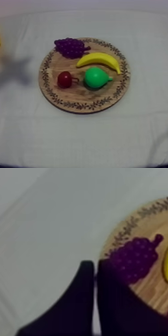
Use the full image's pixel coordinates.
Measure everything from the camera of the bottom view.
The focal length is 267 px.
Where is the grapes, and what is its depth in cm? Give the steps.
Pixel: (134, 258)
Edges: (129, 240), (149, 271)
Span in the image = √((149 - 129)² + (271 - 240)²) = 37 px
Actual span ≈ 6.7 cm
Distance from the camera = focal length × actual span / span in the image = 267 × 6.7 / 37 = 48.3 cm
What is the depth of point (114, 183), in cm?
58.5
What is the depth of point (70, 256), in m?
0.53
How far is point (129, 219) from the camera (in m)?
0.53
